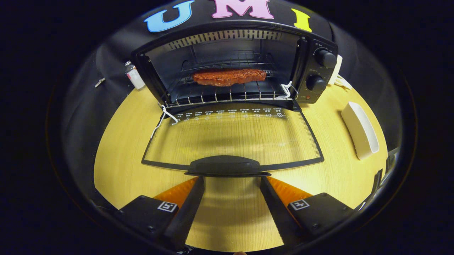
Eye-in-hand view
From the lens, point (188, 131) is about 21 centimetres away.
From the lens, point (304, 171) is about 14 centimetres away.
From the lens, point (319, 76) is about 13 centimetres away.
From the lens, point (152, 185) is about 15 centimetres away.
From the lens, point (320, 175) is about 13 centimetres away.
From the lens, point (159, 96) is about 20 centimetres away.
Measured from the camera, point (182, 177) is 16 centimetres away.
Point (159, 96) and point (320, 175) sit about 34 centimetres from each other.
